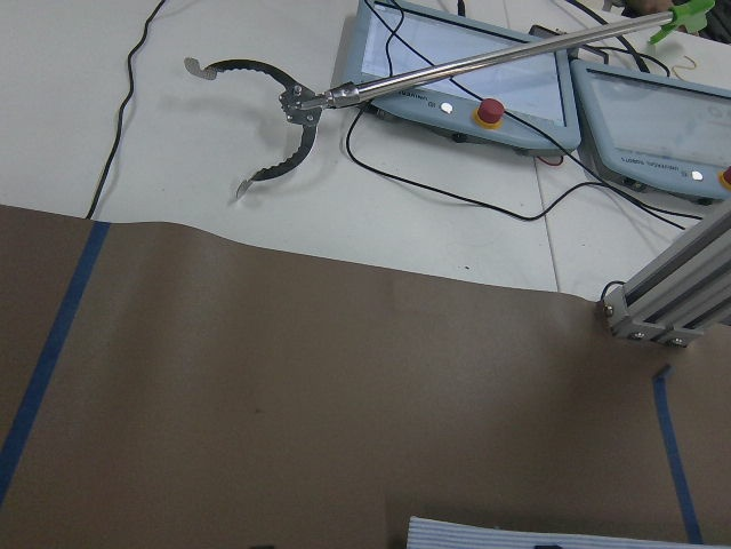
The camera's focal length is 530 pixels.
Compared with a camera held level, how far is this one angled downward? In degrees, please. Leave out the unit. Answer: 55
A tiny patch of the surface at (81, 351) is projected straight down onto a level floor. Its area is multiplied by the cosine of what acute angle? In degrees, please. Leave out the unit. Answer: 0
